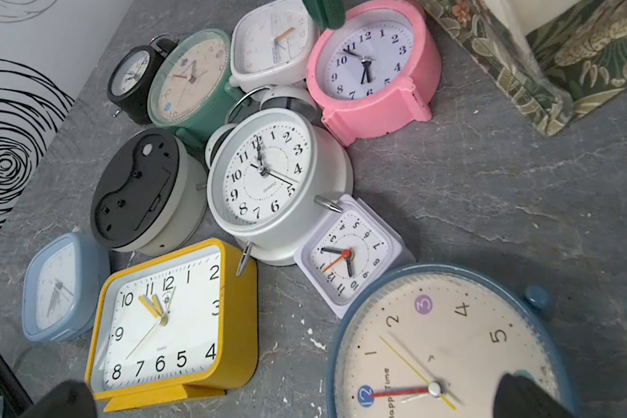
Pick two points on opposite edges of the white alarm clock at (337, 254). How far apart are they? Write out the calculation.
Real size ≈ 6.4 cm
Edges: (307, 278), (382, 220)
Size in the image = sqrt((382 - 307)^2 + (278 - 220)^2) = 95 px
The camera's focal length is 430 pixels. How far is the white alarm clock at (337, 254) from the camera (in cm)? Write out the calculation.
Distance from the camera = focal length * real size / size in the image = 430 * 6.4 / 95 = 29.0 cm
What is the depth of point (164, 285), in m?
0.366
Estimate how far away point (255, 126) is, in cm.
36.4
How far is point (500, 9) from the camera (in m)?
0.198
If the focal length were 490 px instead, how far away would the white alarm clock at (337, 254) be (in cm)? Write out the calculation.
Distance from the camera = focal length * real size / size in the image = 490 * 6.4 / 95 = 33.0 cm
